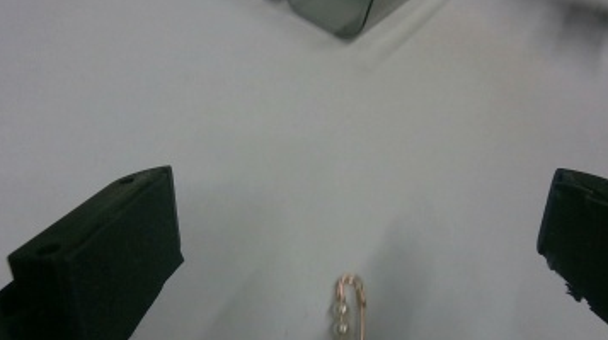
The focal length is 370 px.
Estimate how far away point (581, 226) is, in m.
0.077
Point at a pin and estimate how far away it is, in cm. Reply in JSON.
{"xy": [349, 320], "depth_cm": 13.0}
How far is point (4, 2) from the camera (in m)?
0.190
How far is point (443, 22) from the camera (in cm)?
29.3
